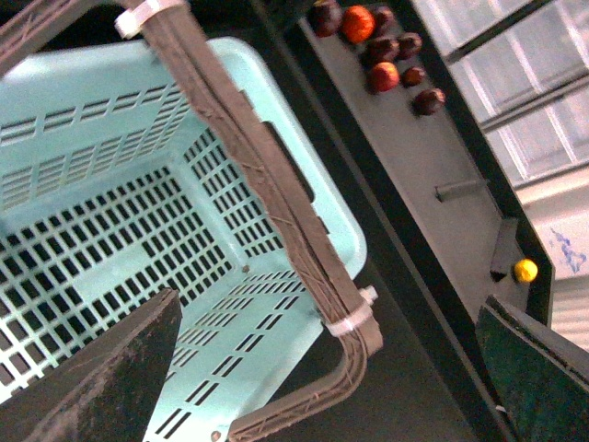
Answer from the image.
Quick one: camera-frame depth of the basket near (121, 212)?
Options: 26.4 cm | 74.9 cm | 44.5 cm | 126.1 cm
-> 44.5 cm
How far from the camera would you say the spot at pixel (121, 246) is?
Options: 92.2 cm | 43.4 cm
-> 43.4 cm
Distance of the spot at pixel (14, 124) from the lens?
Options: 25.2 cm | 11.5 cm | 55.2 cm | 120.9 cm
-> 25.2 cm
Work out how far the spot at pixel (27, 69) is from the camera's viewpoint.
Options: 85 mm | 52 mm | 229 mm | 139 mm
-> 229 mm
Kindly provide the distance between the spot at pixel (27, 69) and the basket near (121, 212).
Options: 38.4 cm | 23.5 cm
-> 23.5 cm
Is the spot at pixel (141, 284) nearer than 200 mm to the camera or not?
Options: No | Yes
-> No
